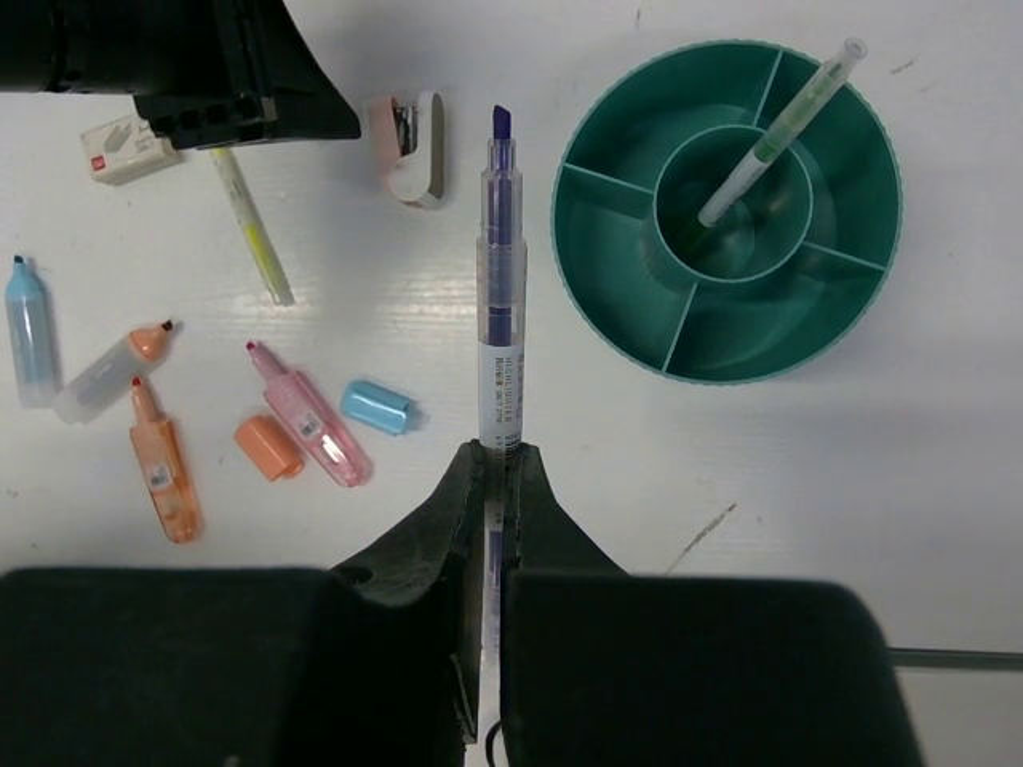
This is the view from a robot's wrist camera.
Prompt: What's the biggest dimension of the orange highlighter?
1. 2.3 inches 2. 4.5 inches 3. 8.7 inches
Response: 2.

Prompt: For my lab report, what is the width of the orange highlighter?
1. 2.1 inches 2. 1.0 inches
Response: 2.

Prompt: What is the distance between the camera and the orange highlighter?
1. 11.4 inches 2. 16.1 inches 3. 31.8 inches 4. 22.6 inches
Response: 2.

